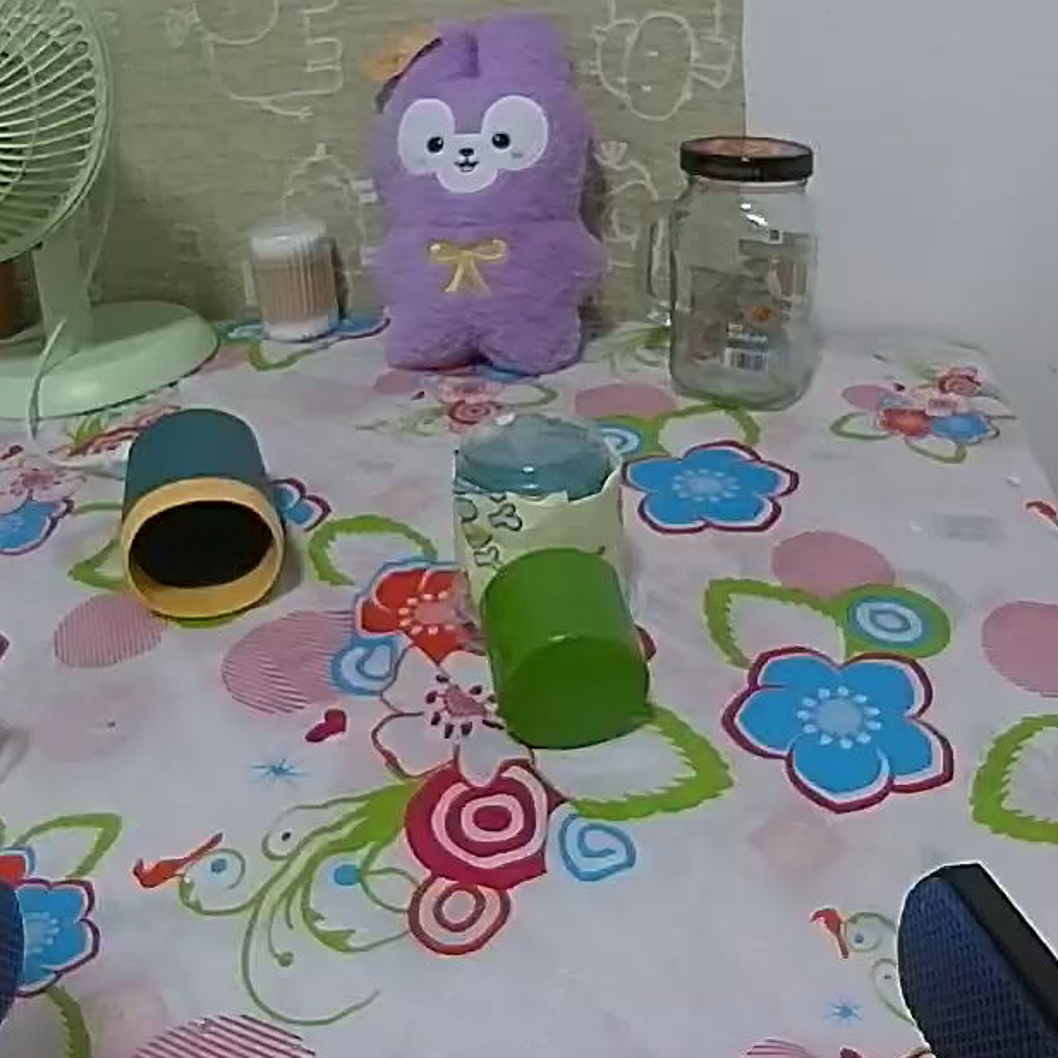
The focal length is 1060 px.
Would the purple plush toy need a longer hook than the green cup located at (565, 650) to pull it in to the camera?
yes
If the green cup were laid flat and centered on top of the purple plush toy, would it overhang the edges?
no
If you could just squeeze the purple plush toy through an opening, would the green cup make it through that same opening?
yes
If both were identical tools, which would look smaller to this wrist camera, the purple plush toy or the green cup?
the purple plush toy
